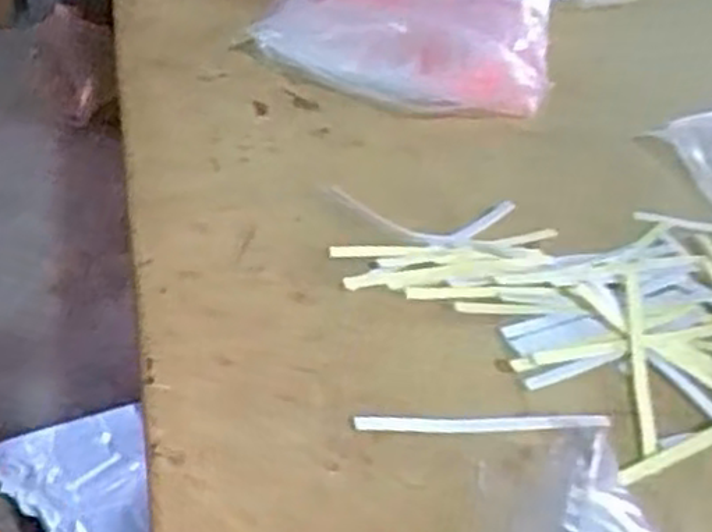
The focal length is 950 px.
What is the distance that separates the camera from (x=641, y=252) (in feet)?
1.503

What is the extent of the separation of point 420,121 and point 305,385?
0.200 meters

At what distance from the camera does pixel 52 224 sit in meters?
1.577

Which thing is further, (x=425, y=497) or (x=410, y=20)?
(x=410, y=20)

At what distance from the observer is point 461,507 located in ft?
1.108

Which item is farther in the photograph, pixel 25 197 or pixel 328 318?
pixel 25 197

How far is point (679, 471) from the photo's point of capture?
1.202 feet

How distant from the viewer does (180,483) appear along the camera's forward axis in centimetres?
32.6

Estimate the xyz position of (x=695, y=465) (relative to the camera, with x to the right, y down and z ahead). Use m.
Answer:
(0.125, 0.074, 0.372)

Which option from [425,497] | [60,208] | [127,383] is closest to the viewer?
[425,497]

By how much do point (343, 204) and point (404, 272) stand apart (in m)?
0.056

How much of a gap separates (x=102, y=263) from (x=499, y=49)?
1.121 meters

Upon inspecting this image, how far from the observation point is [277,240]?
43.3 cm

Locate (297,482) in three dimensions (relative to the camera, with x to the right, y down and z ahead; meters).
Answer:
(-0.021, 0.076, 0.335)

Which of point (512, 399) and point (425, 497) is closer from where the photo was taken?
point (425, 497)

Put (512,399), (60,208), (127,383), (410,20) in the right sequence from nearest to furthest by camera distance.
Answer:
(512,399) → (410,20) → (127,383) → (60,208)

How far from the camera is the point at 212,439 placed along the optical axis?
13.48 inches

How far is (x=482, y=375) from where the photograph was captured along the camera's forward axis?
0.387 meters

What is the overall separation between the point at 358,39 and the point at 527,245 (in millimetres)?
164

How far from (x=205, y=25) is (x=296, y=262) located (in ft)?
0.683

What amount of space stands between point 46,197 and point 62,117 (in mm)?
159

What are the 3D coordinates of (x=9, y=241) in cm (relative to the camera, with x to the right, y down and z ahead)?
(-58.7, -4.1, 156.6)

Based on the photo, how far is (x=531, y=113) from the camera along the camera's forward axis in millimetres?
534
